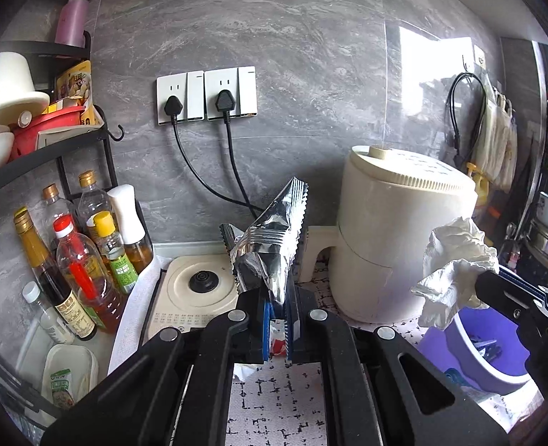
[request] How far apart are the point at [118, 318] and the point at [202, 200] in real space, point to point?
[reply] roughly 27.8 centimetres
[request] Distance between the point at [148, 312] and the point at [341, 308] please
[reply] roughly 34.8 centimetres
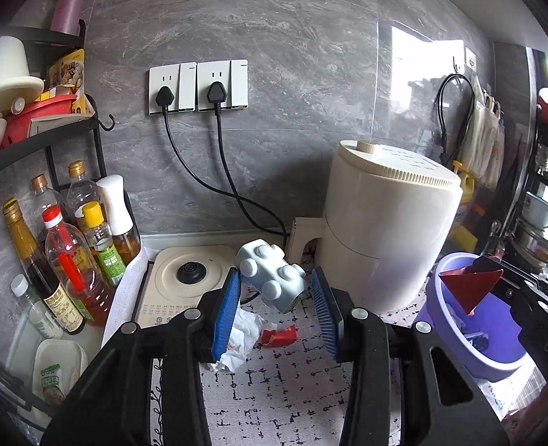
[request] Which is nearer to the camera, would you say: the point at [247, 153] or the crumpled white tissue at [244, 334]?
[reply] the crumpled white tissue at [244, 334]
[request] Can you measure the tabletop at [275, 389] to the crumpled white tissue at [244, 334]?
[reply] roughly 9.2 centimetres
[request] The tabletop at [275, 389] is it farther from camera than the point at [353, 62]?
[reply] nope
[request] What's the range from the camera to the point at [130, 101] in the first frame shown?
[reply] roughly 28.9 centimetres
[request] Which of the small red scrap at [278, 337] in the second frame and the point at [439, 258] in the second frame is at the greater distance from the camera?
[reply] the point at [439, 258] in the second frame
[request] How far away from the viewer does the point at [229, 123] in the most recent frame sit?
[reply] roughly 35.1 centimetres
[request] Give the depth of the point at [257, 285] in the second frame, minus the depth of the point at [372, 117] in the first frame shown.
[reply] -25.4 centimetres
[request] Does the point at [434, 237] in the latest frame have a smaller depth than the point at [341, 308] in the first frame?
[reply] yep
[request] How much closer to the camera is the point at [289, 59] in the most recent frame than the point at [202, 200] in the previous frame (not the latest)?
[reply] 10.3 centimetres
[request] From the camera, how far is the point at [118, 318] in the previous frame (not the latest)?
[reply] roughly 28.4 centimetres
